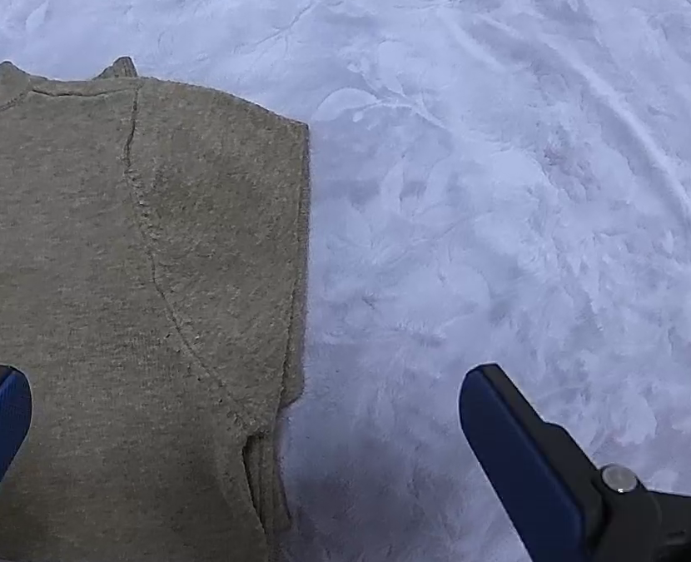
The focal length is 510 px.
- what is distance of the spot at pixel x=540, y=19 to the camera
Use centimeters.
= 32.0
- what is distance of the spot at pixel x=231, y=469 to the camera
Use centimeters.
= 22.3
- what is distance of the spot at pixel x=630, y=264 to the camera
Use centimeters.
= 29.6
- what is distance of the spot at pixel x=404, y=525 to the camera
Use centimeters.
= 25.6
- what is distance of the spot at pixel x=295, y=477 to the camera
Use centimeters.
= 25.8
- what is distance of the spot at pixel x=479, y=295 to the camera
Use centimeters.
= 28.0
